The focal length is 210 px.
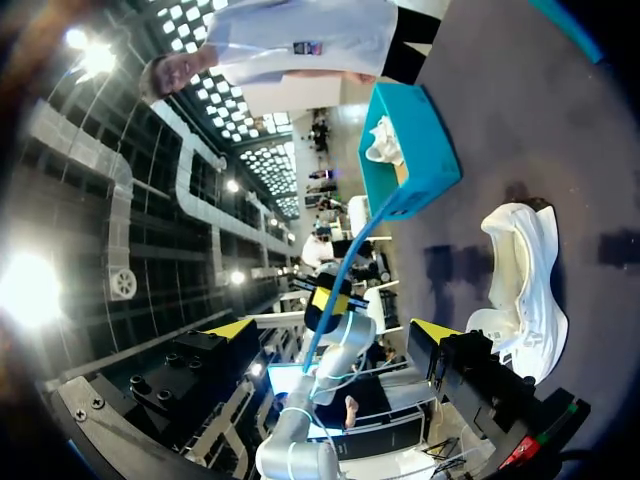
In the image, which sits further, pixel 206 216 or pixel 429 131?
pixel 206 216

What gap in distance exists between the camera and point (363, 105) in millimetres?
3224

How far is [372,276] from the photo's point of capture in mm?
3738

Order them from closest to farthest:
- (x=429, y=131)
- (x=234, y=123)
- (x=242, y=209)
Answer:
1. (x=429, y=131)
2. (x=234, y=123)
3. (x=242, y=209)

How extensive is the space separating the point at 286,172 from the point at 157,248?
16.648 ft

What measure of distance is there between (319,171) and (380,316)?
588.3cm

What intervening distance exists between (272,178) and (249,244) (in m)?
2.511

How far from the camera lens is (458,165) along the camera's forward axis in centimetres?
39.3

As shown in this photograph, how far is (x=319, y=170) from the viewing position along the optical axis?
6873 millimetres

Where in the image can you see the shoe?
(525,284)

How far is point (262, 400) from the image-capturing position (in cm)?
503.6

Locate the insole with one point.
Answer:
(545, 285)

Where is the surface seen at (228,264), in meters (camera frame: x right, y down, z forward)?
(-3.259, 0.576, 5.904)

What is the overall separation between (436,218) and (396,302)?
9.892ft

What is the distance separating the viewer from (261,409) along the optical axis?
4869 mm

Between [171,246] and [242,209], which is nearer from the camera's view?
[171,246]

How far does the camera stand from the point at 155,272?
324.4 centimetres

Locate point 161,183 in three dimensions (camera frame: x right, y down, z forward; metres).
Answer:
(-3.973, -1.434, 3.472)

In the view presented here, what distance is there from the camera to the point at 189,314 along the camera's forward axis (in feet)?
13.269
